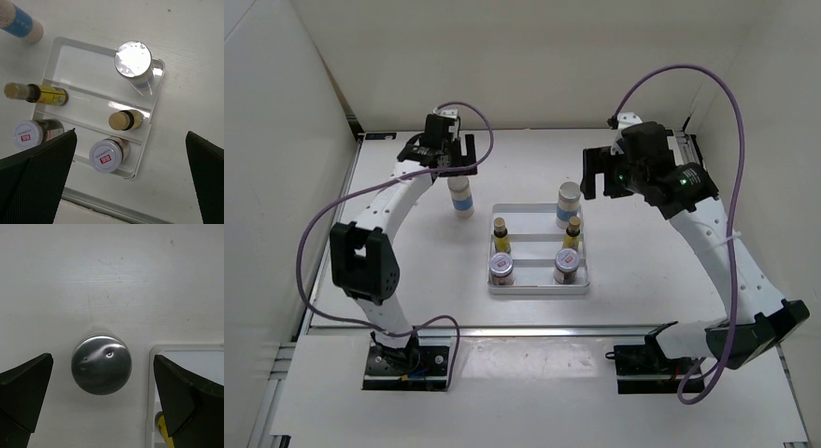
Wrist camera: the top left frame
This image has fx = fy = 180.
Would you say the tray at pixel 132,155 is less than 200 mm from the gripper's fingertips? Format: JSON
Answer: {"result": false}
